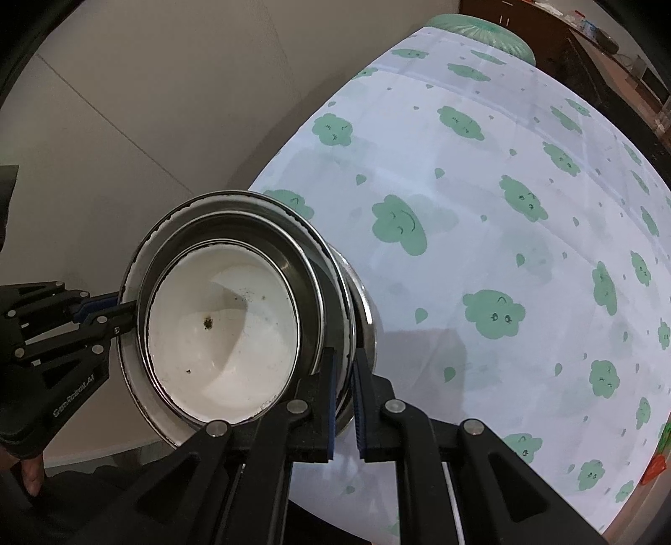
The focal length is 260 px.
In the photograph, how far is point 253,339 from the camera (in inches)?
6.73

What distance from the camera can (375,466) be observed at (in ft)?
0.635

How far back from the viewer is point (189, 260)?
0.479 ft

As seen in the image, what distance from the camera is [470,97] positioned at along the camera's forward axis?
0.259 metres

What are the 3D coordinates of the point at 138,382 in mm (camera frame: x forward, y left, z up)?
(127, 136, -64)

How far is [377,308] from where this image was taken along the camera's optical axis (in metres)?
0.228

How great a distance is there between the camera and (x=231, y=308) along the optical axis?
0.174m

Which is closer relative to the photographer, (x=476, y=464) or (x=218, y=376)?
(x=476, y=464)

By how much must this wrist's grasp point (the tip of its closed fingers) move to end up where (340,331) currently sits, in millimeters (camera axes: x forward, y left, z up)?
(-5, 0, 15)

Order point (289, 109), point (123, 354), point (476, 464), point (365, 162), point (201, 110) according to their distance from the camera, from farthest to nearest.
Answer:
point (289, 109) → point (201, 110) → point (365, 162) → point (123, 354) → point (476, 464)

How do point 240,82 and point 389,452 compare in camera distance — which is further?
point 240,82

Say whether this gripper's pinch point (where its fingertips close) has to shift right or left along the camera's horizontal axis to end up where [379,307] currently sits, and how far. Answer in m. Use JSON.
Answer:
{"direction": "right", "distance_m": 0.036}

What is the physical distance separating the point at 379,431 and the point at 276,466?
0.033 meters

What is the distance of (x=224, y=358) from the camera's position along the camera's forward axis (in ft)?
0.553

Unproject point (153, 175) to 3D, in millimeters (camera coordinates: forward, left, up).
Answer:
(352, 343, 211)

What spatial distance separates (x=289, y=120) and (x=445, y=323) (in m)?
0.656

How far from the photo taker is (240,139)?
489mm

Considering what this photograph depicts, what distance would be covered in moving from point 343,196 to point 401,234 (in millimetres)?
73

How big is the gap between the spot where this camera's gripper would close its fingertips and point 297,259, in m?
0.056

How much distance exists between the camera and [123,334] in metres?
0.127

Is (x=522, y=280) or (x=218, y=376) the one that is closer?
(x=218, y=376)

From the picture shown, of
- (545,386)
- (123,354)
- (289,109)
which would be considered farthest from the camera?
(289,109)

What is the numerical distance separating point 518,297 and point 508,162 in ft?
0.539

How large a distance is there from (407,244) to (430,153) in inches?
4.71

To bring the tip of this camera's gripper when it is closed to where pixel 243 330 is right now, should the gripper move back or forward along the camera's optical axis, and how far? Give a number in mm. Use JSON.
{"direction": "forward", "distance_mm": 44}

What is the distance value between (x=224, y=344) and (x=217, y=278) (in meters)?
0.048

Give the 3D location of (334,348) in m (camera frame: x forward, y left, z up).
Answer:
(0.122, 0.002, -0.029)
